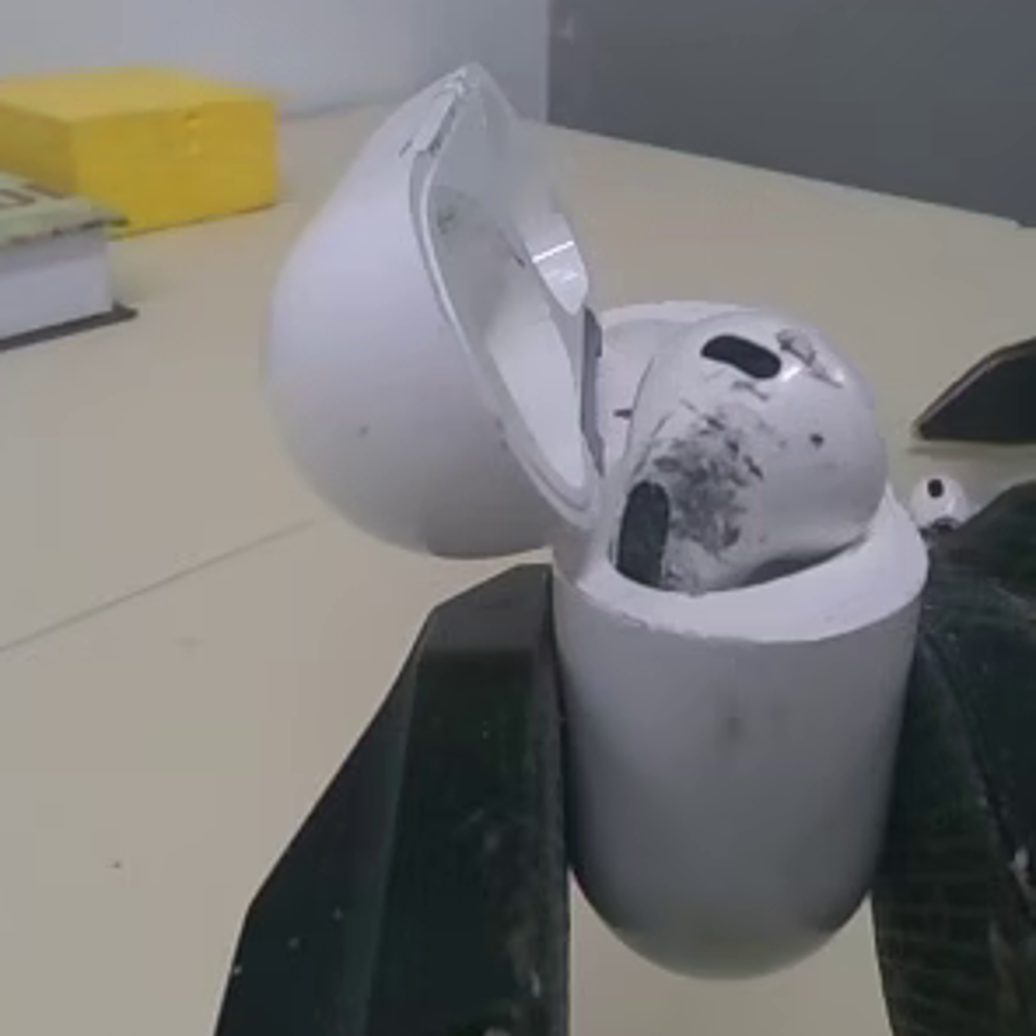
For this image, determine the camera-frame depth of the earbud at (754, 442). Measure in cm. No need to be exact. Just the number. 7
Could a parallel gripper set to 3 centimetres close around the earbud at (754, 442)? Yes.
